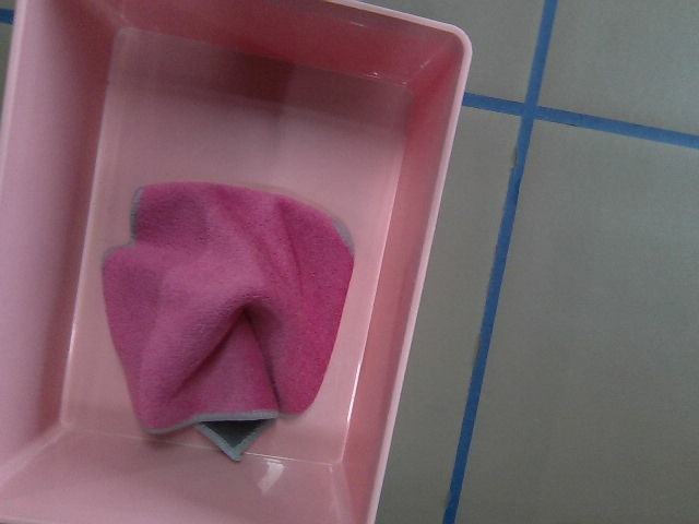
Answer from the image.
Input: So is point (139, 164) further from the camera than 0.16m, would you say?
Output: yep
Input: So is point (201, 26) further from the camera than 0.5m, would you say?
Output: nope
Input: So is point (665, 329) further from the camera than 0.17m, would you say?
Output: yep
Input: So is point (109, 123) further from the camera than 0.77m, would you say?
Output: nope
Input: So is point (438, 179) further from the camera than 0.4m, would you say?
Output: nope
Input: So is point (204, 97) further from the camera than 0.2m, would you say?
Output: yep
